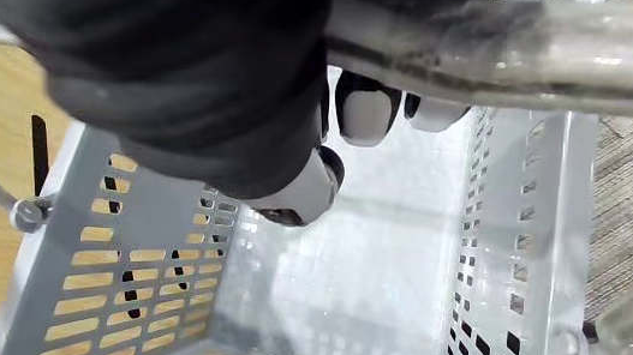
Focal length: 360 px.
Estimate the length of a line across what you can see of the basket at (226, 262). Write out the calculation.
Actual size ~ 26.0 cm
Opposite edges: (16, 262), (586, 262)
Size in pixels = 586 - 16 = 570 px
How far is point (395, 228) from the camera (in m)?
0.33
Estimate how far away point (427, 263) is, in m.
0.32
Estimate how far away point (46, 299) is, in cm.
19.4
